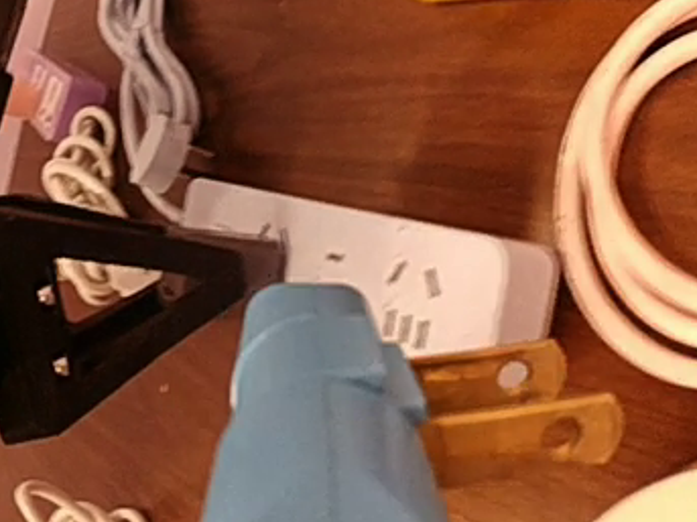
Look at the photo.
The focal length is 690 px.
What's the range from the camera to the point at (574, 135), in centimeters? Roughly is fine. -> 19 cm
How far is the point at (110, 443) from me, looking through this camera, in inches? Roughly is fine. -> 15 in
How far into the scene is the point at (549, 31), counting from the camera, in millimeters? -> 207 mm
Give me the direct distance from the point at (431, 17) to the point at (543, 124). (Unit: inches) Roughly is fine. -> 3 in
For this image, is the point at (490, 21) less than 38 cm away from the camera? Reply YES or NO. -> YES
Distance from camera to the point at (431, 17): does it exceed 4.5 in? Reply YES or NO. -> YES
